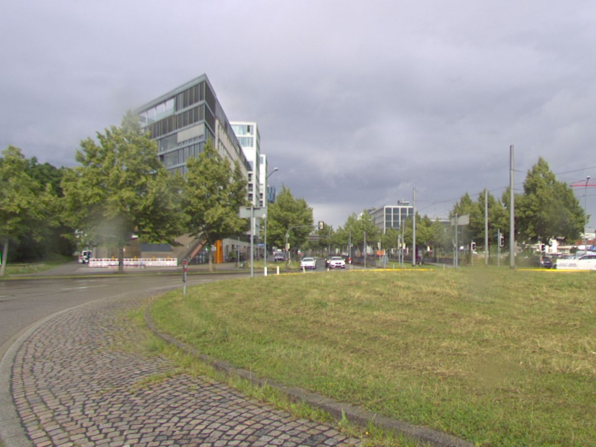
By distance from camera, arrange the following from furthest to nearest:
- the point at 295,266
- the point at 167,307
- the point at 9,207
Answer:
the point at 295,266, the point at 9,207, the point at 167,307

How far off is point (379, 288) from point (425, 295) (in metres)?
2.26

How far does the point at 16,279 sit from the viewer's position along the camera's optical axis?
38505mm

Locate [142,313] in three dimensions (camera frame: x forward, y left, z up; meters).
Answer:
(10.99, 3.21, -1.83)

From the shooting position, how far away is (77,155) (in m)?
45.1

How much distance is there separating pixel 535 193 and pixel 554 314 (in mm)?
67121

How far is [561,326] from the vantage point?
7352mm

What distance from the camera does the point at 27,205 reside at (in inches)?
1457

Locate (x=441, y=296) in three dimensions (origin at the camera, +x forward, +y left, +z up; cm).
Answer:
(1228, -359, -178)

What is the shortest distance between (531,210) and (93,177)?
5365 cm

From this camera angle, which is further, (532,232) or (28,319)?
(532,232)

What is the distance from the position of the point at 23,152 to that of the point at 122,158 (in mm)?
7519

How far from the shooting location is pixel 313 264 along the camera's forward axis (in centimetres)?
6273

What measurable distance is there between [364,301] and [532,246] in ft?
214

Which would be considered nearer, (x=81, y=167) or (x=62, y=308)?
(x=62, y=308)

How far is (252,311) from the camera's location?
10.5 meters

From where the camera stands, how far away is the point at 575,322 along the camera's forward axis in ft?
24.7

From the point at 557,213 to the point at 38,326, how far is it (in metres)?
65.9

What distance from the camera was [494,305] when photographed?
10195mm

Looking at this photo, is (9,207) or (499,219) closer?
(9,207)

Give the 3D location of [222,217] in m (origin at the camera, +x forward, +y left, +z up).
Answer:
(47.64, 6.80, 0.56)

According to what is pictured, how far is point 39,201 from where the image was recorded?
3729 centimetres

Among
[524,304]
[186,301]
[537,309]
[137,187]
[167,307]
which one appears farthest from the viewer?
[137,187]
